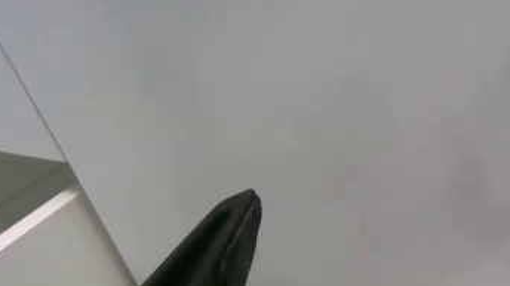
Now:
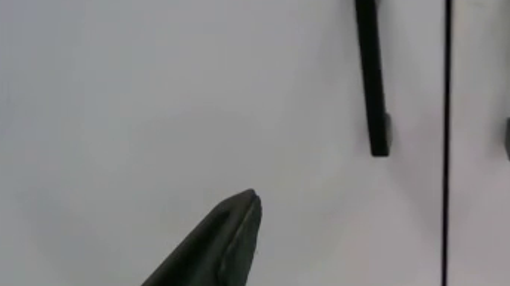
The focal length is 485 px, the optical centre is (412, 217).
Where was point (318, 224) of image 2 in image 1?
[460, 256]
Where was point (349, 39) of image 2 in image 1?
out of view
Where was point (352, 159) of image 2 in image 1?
out of view
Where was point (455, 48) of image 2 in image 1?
out of view
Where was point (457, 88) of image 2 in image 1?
out of view
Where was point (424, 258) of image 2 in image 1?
out of view
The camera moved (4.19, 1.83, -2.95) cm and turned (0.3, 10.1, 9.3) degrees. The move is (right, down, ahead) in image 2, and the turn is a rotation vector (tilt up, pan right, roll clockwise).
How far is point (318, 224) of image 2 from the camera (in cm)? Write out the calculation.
In image 1: (460, 256)
Lens distortion: small
With the camera's turn undone = (460, 256) rotated by (-0.3, -10.1, -9.3) degrees = (381, 257)
Disparity in x = 381 - 318 = 63 px
Pixels from centre = 381 - 412 = -31 px
Depth = (focal length × move right - pixels from centre × move ahead) / disparity = (485 × 4.19 - (-31) × (-2.95)) / 63 = (2032.15 - 91.45) / 63 = 1940.7 / 63 = 30.8 cm
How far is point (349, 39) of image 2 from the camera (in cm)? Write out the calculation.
In image 1: out of view, so can't triangulate
Depth by eye ≈ 23.7 cm
